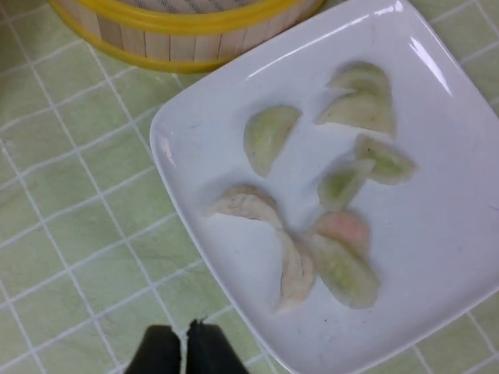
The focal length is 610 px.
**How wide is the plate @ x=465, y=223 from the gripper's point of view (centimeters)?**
Around 23.9cm

